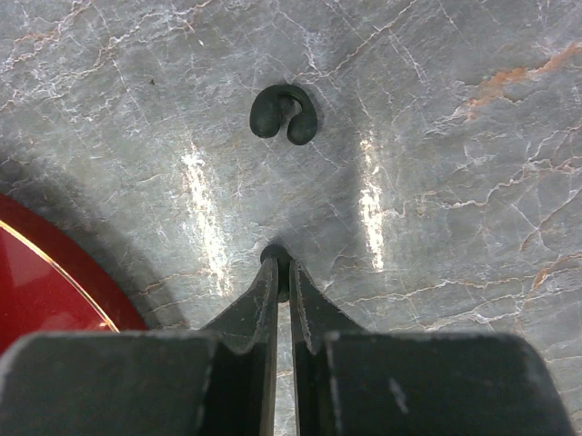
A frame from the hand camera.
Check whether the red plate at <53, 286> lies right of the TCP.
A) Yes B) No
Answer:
B
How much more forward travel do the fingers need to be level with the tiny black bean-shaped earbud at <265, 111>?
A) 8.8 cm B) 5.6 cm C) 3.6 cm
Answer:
C
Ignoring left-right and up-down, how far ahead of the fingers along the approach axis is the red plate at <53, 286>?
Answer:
0.9 cm.
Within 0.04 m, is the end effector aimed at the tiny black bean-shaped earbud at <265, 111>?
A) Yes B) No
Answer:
B
